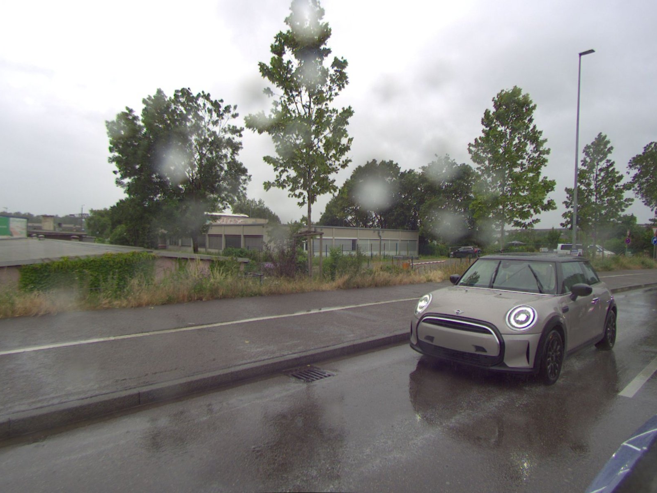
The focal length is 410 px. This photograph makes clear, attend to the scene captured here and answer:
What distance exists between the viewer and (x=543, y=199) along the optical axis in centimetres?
1926

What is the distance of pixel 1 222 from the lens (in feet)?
145

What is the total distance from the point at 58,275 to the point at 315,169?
39.2 ft

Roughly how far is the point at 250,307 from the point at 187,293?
155cm

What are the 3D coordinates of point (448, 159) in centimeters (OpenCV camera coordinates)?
(1940, -1360, 6694)

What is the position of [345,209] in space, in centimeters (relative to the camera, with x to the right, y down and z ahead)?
(329, -675, 7806)

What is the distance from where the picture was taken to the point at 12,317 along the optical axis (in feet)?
20.4

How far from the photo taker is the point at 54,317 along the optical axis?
6380 mm

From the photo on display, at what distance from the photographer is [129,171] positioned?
31133 mm

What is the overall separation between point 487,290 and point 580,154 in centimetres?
2321

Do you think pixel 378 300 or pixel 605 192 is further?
pixel 605 192

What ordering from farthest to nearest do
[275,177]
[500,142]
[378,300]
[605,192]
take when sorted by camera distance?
[605,192] > [500,142] > [275,177] > [378,300]

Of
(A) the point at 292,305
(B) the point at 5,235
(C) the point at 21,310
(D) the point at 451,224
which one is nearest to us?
(C) the point at 21,310

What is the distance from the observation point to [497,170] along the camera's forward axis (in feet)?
65.9

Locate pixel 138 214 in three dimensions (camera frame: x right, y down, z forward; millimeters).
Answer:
(-15336, -2446, 32039)

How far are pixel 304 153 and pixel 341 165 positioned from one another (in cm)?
191

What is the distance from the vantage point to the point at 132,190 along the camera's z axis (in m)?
32.7

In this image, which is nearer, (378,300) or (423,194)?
(378,300)

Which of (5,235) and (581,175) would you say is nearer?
(581,175)

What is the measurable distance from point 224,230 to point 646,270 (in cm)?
4312

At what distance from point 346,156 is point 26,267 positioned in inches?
527

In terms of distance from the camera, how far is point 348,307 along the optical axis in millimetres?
8410

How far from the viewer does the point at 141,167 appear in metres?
30.4
